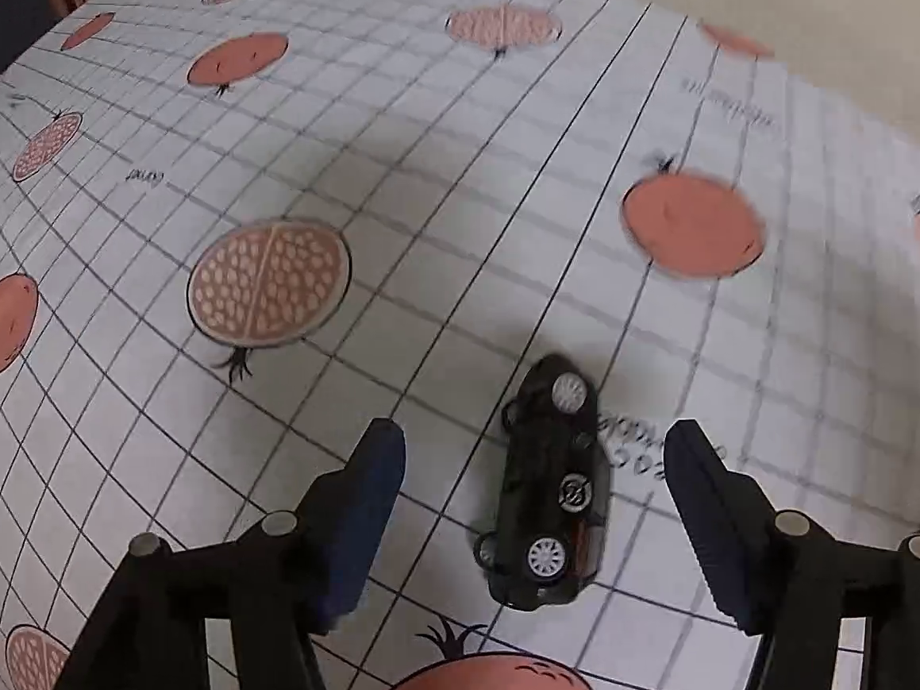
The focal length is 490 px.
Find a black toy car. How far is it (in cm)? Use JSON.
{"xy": [544, 550], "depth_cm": 11.1}
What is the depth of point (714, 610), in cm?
12.9
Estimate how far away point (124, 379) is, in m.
0.141
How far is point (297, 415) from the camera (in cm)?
14.7
